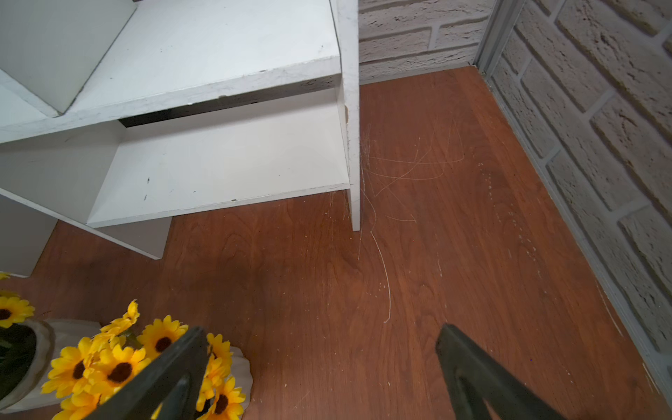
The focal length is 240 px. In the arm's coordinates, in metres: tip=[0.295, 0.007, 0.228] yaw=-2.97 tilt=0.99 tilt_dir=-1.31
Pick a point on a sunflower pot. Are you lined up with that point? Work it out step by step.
Sunflower pot: at (57, 333)
Going straight down, the gripper lands at: (350, 349)
Error right in the image: about -0.358 m
Error up in the image: about 0.010 m
Image right, in the arm's axes = (cos(yaw), sin(yaw)) = (cos(-2.97), sin(-2.97)) = (-0.985, -0.171)
Image up, in the arm's axes = (-sin(yaw), cos(yaw)) = (0.171, -0.985)
Move = error right * image right + error up * image up = -0.358 * (-0.985, -0.171) + 0.010 * (0.171, -0.985) = (0.354, 0.051) m
Target = tip + move = (0.295, 0.007) + (0.354, 0.051) = (0.649, 0.058) m
Distance to move = sqrt(0.354^2 + 0.051^2) = 0.358 m
Lined up (within 0.02 m)? 0.358 >= 0.02, so no
